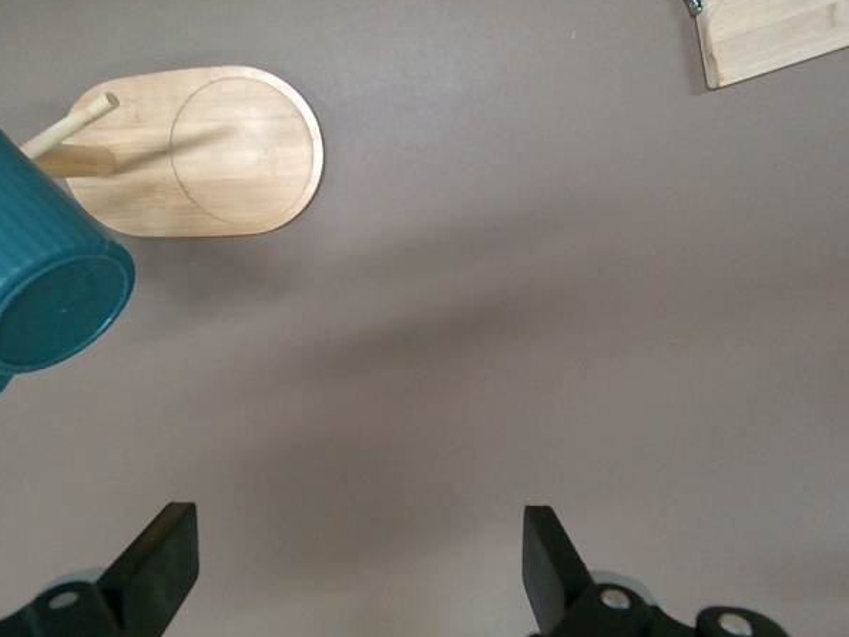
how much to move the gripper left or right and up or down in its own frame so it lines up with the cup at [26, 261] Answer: left: 14.2 centimeters / up: 7.5 centimeters
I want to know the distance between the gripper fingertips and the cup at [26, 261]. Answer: around 17.4 centimeters
